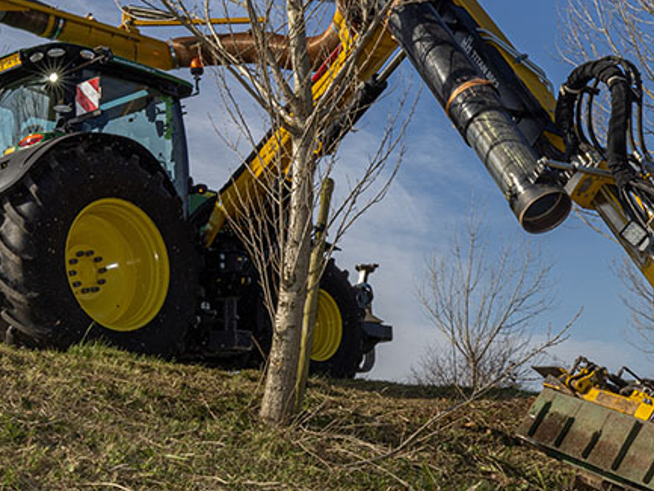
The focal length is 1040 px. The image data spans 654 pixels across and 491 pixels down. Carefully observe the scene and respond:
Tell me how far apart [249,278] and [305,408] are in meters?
2.03

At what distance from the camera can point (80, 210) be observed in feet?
21.6

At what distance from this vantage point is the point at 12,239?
246 inches

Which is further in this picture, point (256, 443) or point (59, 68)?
point (59, 68)

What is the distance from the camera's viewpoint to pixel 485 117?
584 cm

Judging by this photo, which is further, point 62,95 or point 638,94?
point 62,95

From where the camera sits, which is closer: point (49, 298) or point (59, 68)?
point (49, 298)

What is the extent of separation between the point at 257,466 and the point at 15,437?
1.10 m

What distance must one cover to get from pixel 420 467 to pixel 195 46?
4293mm

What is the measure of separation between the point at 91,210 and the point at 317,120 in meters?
1.82

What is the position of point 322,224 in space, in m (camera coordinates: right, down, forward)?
(-0.02, -0.11, 5.69)

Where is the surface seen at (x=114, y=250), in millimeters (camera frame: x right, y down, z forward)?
(-1374, 31, 6829)

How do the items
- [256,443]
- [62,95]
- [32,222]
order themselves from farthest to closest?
[62,95] → [32,222] → [256,443]

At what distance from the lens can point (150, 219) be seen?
694 cm

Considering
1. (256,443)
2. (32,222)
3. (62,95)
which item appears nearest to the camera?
(256,443)

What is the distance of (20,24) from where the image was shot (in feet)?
24.5

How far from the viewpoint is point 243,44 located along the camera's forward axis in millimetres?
6955

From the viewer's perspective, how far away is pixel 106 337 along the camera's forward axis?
6673mm

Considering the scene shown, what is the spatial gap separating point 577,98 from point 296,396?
2.28 m

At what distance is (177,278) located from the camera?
707 centimetres

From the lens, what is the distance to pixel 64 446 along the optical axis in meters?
4.79

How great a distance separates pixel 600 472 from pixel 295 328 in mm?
1760

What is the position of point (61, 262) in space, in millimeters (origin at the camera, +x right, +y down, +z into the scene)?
(-1605, 103, 6403)
